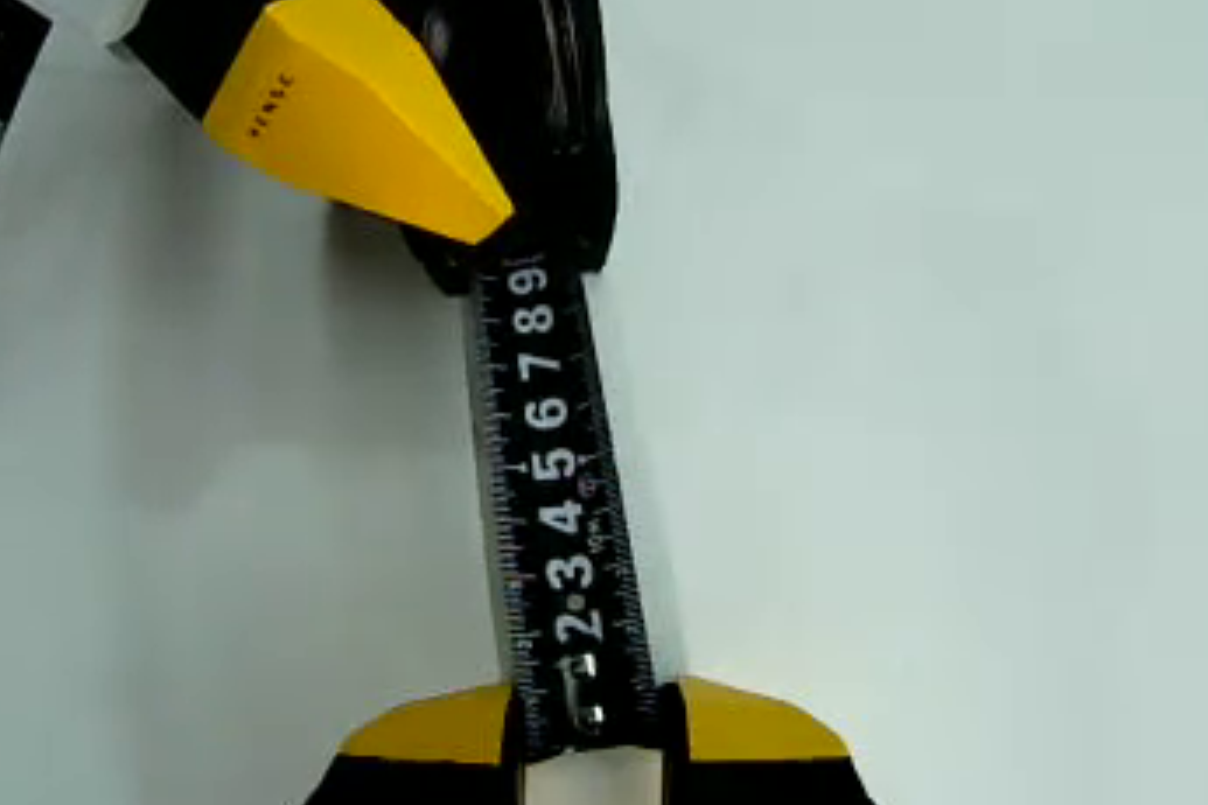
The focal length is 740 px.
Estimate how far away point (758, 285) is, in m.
0.156
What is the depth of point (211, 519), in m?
0.142
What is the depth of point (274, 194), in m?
0.175
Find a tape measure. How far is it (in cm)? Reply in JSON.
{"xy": [582, 684], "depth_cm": 10.6}
